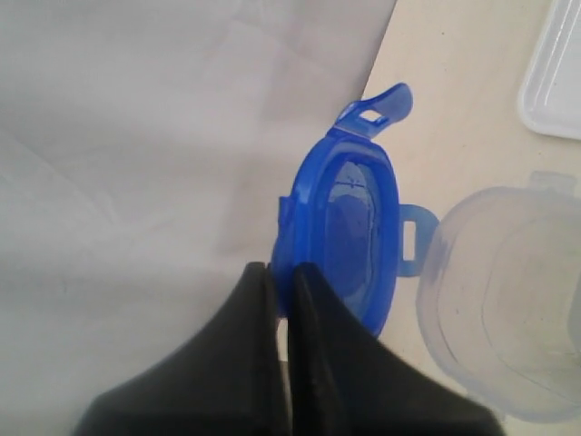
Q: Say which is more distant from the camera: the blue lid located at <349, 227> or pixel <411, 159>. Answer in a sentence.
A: Looking at the blue lid located at <349, 227> and pixel <411, 159>, the one further back is pixel <411, 159>.
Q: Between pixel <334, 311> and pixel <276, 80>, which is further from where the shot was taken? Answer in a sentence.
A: Out of pixel <276, 80> and pixel <334, 311>, the one further from the camera is pixel <276, 80>.
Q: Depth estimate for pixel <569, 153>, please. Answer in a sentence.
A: From where the picture was taken, pixel <569, 153> is about 31.7 cm away.
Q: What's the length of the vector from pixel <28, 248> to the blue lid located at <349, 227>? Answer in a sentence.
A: The real-world distance between pixel <28, 248> and the blue lid located at <349, 227> is approximately 38.3 cm.
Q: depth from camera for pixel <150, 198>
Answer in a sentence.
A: The image puts pixel <150, 198> at a depth of 46.9 cm.
